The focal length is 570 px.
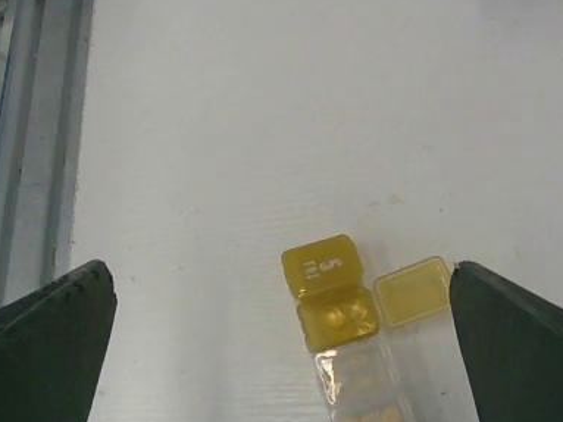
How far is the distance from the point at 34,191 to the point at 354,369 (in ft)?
0.768

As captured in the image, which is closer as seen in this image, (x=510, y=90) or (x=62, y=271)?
(x=62, y=271)

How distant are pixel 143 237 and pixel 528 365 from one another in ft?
0.924

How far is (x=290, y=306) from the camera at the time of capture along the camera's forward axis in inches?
12.96

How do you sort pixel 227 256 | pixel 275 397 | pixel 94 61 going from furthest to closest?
pixel 94 61 → pixel 227 256 → pixel 275 397

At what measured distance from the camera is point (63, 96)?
402mm

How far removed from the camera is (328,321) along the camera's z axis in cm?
30.0

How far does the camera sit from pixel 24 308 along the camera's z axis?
0.359 ft

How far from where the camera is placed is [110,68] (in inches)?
15.94

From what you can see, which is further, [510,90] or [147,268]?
[510,90]

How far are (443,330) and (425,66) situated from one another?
17.8 centimetres

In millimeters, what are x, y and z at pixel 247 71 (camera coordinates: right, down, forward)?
(-23, -96, 395)

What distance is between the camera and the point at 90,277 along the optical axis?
0.135 m

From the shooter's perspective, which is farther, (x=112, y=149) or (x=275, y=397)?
(x=112, y=149)

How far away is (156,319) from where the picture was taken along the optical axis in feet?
1.090

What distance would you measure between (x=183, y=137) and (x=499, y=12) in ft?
0.780

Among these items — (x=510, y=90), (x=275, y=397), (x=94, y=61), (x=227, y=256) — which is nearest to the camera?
(x=275, y=397)

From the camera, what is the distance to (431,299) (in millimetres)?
296

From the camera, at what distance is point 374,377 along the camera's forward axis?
29.0 cm

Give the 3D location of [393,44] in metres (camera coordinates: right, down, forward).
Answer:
(0.078, -0.115, 0.395)

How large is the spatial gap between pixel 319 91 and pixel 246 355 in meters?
0.178

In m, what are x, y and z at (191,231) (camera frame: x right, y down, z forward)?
(-0.055, 0.013, 0.352)

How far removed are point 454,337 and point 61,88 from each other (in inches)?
12.20
